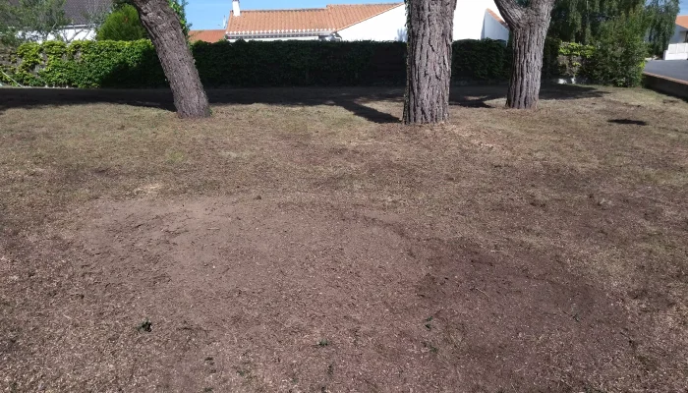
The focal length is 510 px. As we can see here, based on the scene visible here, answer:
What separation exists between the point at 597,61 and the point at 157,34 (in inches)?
552

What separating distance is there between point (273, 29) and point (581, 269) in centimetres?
2931

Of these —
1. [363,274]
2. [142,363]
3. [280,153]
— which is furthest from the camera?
[280,153]

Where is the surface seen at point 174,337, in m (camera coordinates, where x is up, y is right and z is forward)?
(-0.81, -0.97, 2.92)

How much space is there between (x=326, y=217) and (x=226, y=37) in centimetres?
2734

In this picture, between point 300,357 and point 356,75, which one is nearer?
point 300,357

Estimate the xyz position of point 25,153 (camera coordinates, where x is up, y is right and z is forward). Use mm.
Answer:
(530, -3955, 6336)

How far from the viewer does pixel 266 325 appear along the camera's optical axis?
3047 mm

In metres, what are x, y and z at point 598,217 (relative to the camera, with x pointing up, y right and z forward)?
(-0.20, 2.39, 4.81)

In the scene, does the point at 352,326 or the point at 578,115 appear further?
the point at 578,115

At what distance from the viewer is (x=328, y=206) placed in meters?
4.92

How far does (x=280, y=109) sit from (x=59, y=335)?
781 centimetres

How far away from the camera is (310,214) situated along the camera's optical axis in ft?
15.4

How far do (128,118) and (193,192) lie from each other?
432 centimetres

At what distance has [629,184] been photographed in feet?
19.1

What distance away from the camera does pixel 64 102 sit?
1051 cm

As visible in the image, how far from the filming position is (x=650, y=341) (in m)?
3.00

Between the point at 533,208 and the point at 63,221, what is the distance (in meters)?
4.31

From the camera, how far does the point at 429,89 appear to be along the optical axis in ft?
26.3

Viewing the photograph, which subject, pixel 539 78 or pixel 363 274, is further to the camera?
pixel 539 78

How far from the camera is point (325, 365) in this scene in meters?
2.74

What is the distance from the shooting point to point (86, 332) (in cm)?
294

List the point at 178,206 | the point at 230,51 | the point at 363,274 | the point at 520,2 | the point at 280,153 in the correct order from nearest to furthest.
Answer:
the point at 363,274
the point at 178,206
the point at 280,153
the point at 230,51
the point at 520,2
